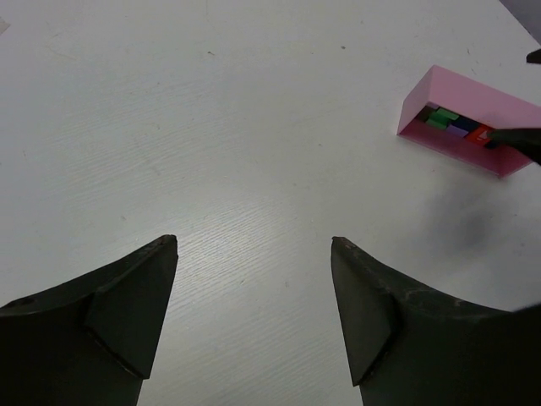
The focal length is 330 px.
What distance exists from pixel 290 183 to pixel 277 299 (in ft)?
0.456

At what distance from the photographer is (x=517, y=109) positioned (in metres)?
0.426

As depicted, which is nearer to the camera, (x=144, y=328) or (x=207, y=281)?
(x=144, y=328)

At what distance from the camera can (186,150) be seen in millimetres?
398

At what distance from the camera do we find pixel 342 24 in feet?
1.733

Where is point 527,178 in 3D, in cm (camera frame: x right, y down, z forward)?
(38.8, -4.1, 48.2)

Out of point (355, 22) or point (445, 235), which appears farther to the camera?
point (355, 22)

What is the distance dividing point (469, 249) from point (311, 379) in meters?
0.261

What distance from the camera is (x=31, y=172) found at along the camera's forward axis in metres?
0.355

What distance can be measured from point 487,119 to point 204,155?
353 millimetres

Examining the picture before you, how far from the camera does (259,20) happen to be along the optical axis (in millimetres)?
497

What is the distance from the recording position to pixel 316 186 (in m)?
0.413

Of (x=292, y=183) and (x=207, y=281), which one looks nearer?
(x=207, y=281)

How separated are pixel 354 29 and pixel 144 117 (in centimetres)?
36.4

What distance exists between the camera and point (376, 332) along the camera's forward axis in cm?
8.7

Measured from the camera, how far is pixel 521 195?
1.536 ft

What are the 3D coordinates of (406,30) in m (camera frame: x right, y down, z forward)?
(0.239, -0.295, 0.553)
